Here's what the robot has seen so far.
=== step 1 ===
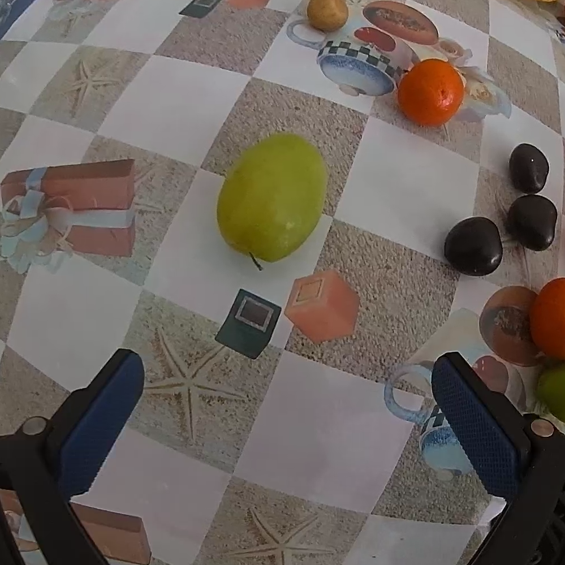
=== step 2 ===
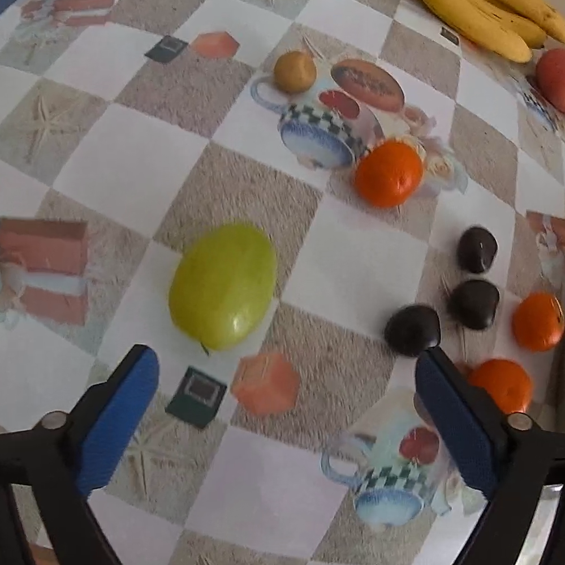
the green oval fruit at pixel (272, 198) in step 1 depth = 12 centimeters.
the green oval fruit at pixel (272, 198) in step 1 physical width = 4 centimeters.
